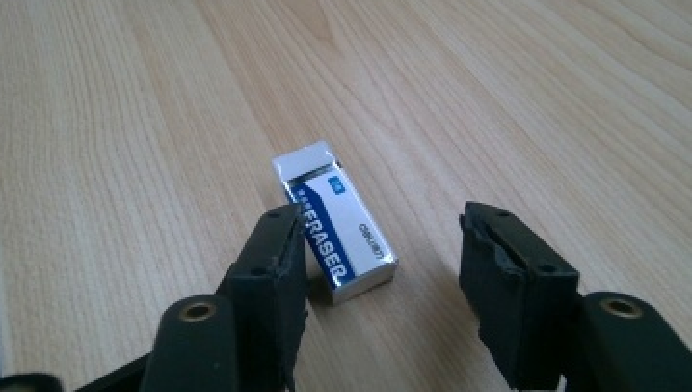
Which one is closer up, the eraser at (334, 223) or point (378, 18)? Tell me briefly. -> The eraser at (334, 223) is in front.
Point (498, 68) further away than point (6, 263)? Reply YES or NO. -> YES
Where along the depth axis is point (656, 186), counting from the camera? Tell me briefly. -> Depth: 125mm.
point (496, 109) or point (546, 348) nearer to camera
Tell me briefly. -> Point (546, 348) sits closer.
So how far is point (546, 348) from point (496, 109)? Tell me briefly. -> ~94mm
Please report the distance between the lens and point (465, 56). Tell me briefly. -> Its depth is about 156mm.
